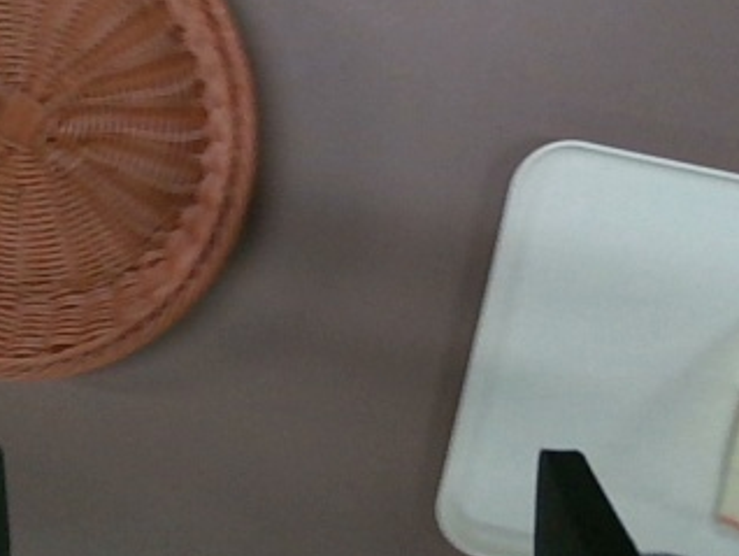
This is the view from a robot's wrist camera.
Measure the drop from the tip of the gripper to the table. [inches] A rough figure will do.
15 inches

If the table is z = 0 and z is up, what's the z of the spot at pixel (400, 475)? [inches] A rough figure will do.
0 inches

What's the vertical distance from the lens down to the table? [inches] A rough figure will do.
21 inches

